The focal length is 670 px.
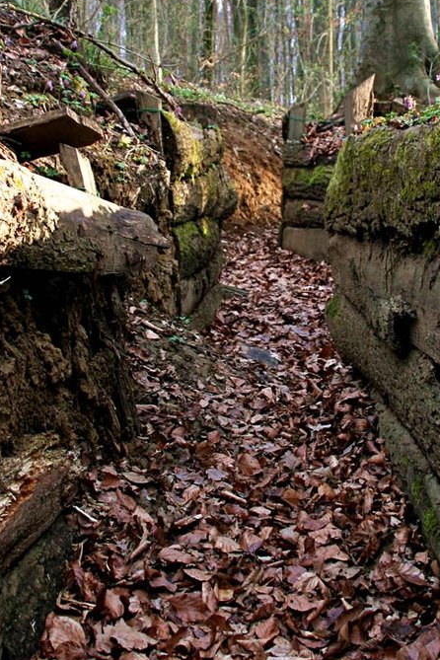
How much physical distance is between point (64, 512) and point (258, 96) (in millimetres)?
19245

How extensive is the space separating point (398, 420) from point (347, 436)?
20.7 inches

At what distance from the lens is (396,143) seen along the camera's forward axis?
13.1ft

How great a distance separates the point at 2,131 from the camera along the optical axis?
3828 mm

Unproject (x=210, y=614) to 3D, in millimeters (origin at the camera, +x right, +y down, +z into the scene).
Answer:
(-35, 1224, 3102)

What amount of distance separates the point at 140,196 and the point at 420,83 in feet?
14.6

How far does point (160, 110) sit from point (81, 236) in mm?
3337

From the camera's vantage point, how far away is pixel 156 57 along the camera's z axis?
1319cm

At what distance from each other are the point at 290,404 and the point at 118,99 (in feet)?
11.4

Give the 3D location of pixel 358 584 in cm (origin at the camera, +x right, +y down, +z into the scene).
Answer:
(64, 116, 321)

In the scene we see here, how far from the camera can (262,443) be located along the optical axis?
15.1 feet

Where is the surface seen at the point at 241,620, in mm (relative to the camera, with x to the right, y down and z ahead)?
(99, 1245, 3084)

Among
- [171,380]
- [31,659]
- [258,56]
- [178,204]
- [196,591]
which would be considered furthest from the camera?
[258,56]

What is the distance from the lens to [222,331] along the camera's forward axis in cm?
669

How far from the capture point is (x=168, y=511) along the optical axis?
374 cm

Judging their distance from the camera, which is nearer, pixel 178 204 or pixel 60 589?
pixel 60 589

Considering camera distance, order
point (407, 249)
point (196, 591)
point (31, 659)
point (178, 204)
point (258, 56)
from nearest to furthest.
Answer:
point (31, 659) → point (196, 591) → point (407, 249) → point (178, 204) → point (258, 56)

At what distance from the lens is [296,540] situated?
11.8ft

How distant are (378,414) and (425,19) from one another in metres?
5.95

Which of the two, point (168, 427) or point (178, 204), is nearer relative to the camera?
point (168, 427)

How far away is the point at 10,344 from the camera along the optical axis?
3236mm

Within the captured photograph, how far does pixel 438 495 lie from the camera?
3.20 metres

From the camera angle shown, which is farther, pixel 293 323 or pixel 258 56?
pixel 258 56
